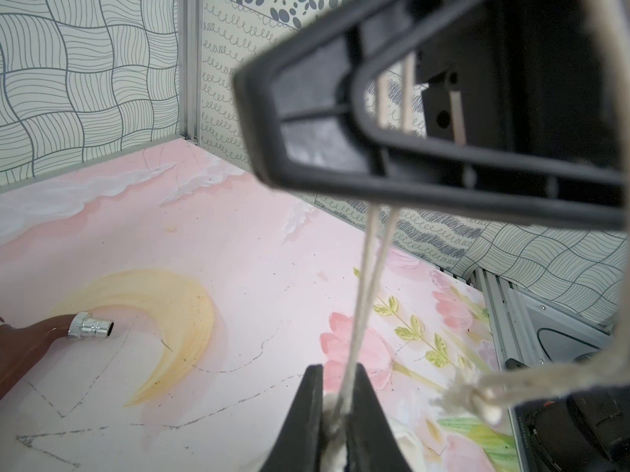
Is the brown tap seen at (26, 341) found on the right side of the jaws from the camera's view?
No
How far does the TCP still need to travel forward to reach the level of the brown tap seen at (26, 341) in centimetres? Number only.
9.6
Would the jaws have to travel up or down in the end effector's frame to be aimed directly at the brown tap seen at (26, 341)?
down
